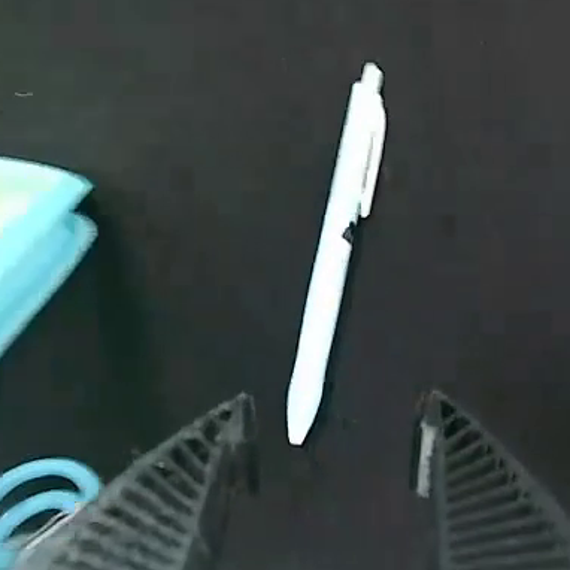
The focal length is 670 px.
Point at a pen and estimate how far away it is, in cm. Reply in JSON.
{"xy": [336, 252], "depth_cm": 24.7}
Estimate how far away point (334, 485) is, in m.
0.233
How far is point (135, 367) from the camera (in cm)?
24.3
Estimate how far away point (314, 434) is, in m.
0.237
